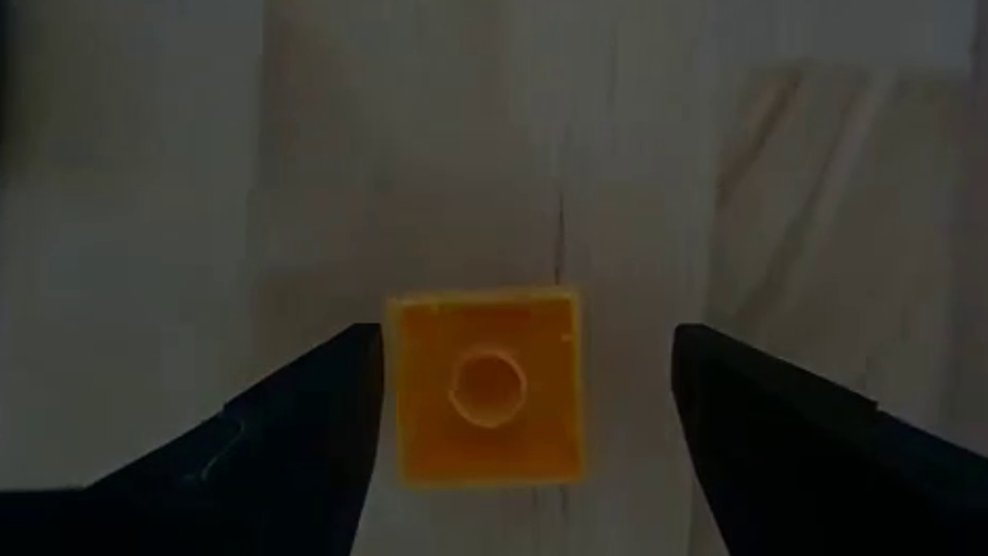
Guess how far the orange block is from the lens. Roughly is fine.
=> The orange block has a depth from the camera of 112 millimeters.
